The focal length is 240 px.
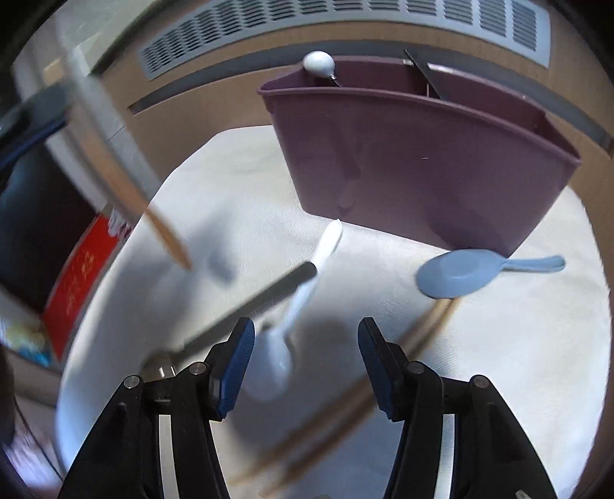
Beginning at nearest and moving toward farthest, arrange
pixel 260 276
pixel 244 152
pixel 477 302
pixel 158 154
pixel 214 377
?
pixel 214 377 < pixel 477 302 < pixel 260 276 < pixel 244 152 < pixel 158 154

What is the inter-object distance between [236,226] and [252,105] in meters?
0.21

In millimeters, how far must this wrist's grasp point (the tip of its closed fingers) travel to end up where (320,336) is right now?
24

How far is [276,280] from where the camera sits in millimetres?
177

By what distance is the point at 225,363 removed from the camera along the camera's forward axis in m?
0.08

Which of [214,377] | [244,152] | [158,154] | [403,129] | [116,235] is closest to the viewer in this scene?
[214,377]

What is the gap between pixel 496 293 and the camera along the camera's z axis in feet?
0.44

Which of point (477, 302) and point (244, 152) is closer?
point (477, 302)

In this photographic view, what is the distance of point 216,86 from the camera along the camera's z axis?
10.73 inches

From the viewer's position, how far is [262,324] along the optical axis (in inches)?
6.31

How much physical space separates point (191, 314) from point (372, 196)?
164 mm

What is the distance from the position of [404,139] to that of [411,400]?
0.11m

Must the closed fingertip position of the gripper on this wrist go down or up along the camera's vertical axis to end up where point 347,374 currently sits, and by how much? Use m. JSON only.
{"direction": "down", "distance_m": 0.033}

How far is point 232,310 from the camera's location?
170mm

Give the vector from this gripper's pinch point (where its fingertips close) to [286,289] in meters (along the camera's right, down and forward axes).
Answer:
(-0.015, -0.016, 0.038)

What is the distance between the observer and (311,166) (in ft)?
0.46

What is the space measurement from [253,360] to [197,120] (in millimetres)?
407

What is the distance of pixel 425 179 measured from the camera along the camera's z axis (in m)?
0.11

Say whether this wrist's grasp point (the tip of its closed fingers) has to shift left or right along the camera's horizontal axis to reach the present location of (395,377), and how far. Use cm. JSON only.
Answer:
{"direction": "right", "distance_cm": 3.1}

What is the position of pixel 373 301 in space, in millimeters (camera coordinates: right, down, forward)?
(46, 28, 153)

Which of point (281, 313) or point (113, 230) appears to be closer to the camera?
point (281, 313)

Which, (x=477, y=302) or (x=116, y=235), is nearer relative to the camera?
(x=477, y=302)

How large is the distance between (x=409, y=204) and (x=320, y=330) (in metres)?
0.10

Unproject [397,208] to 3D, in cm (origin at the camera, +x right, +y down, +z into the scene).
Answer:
(5.9, -3.4, 14.2)

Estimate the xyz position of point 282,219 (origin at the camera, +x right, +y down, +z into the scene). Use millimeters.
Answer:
(-21, -37, 209)

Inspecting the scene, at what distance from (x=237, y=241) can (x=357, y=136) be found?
0.14m

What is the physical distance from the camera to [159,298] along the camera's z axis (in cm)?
19.0
